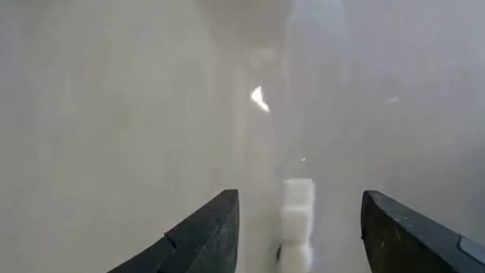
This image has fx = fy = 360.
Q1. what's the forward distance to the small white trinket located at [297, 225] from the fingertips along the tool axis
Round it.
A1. about 3 centimeters

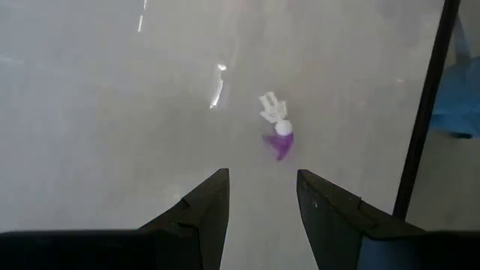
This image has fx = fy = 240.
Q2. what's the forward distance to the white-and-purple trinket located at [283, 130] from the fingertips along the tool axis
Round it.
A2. about 8 centimeters

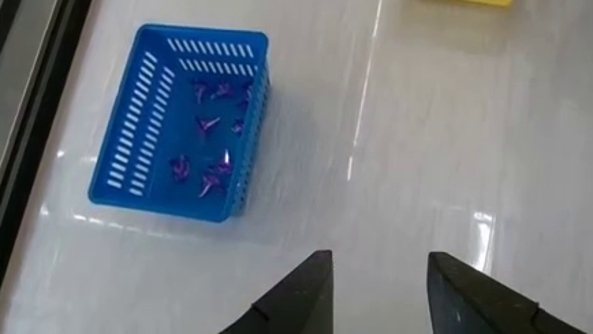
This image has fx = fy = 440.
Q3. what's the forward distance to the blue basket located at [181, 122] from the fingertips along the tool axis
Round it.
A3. about 30 centimeters

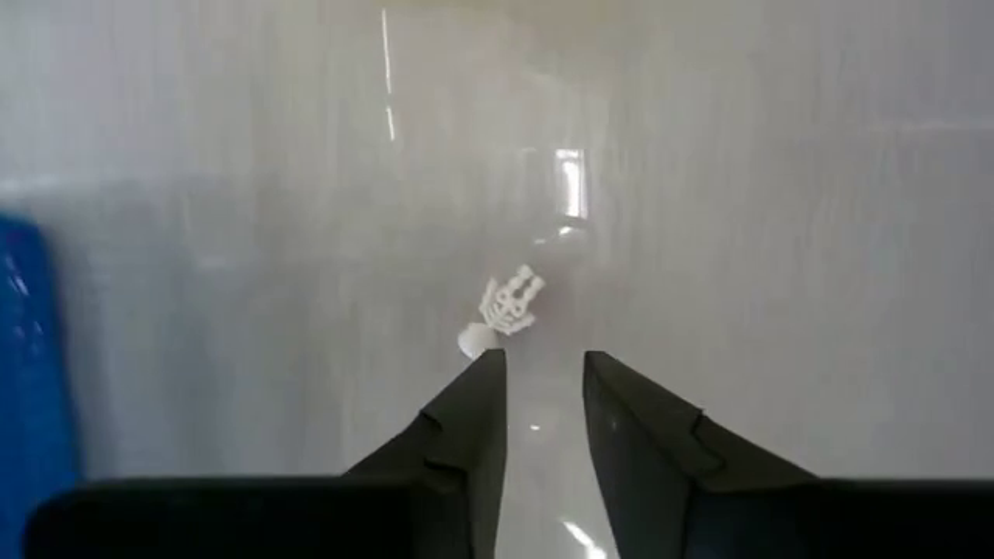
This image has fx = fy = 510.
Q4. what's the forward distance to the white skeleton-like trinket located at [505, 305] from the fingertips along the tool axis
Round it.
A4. about 6 centimeters

